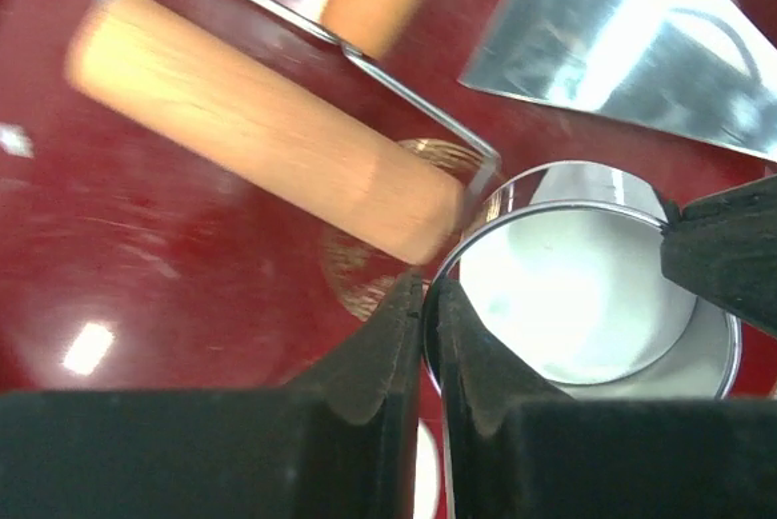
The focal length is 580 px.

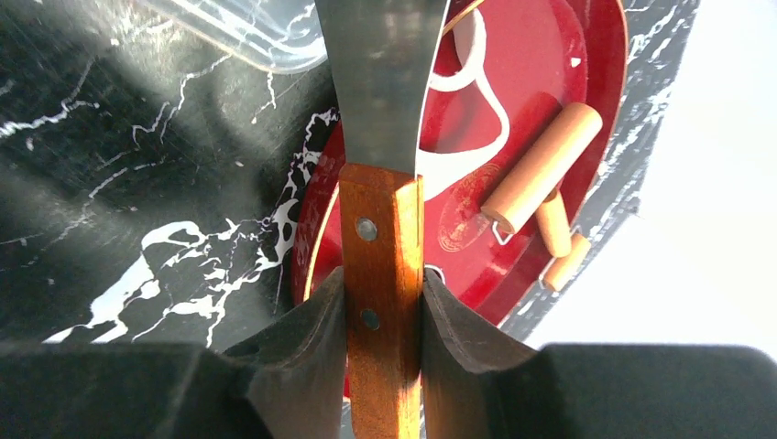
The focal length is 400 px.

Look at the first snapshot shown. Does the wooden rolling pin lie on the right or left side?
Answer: left
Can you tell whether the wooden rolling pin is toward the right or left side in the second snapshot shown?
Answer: right
